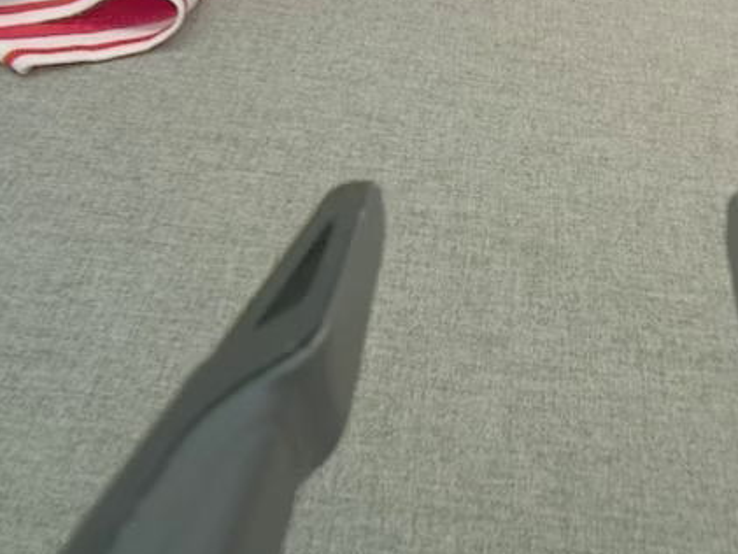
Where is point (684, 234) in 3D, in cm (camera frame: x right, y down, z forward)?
(8.4, -1.1, 22.1)

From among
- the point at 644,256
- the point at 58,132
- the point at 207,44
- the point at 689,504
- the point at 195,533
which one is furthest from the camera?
the point at 207,44

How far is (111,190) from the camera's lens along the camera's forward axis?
0.230m

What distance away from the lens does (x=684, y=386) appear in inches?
7.63

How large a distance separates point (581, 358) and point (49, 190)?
0.458 feet

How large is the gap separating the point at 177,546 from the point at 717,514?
0.467ft

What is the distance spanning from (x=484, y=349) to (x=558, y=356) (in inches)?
0.68

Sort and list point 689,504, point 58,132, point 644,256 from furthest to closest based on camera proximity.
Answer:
point 58,132 > point 644,256 > point 689,504

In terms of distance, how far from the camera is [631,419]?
19.0cm

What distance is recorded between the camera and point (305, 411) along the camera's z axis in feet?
0.268

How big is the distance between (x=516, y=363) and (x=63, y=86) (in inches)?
6.02

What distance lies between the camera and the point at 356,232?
0.092m

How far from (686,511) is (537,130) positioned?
0.381 ft

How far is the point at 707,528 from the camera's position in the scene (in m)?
0.176

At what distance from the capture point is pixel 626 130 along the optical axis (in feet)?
0.808

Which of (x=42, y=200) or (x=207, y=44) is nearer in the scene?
(x=42, y=200)

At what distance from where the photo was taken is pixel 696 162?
237 mm

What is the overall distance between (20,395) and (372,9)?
161mm

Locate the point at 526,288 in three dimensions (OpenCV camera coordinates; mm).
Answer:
(39, 3, 210)

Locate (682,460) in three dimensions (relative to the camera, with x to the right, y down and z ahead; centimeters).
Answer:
(6.8, 4.1, 18.4)

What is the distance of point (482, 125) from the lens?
0.246 meters

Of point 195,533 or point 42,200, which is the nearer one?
point 195,533

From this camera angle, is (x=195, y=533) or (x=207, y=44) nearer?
(x=195, y=533)
